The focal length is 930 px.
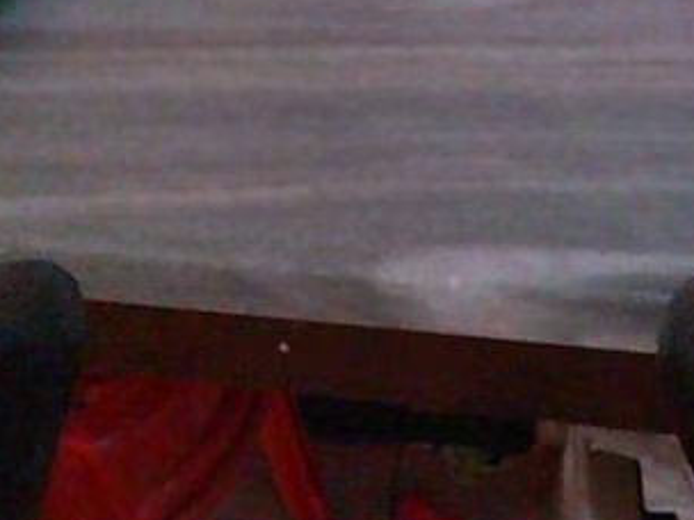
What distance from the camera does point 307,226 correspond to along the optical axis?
0.180 meters

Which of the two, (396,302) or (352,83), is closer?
(396,302)

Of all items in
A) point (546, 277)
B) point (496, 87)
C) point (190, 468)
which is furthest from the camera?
point (190, 468)

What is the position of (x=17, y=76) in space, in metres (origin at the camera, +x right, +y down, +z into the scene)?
(-0.078, -0.043, 0.216)

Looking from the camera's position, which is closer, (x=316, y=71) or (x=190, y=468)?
(x=316, y=71)

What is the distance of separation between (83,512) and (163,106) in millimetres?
283

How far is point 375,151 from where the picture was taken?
0.639ft

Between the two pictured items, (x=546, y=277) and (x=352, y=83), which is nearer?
(x=546, y=277)

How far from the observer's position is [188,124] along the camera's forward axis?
0.202 metres

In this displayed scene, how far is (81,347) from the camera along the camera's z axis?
102 millimetres

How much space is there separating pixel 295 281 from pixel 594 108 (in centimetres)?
8.0

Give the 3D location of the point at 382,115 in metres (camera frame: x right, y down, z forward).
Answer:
(0.008, -0.032, 0.204)

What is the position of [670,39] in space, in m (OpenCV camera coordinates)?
(0.077, -0.053, 0.225)

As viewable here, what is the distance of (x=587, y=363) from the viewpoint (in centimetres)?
17.8

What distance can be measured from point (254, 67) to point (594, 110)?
0.255 ft

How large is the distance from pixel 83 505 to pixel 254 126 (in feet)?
0.943

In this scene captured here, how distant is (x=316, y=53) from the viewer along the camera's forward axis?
0.728ft

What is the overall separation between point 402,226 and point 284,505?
2.430 feet

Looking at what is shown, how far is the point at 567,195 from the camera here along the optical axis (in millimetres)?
185

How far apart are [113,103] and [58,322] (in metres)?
0.125

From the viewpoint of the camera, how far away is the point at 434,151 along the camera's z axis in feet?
0.639

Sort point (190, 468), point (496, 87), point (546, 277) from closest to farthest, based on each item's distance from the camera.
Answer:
1. point (546, 277)
2. point (496, 87)
3. point (190, 468)

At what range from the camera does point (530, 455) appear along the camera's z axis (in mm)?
937
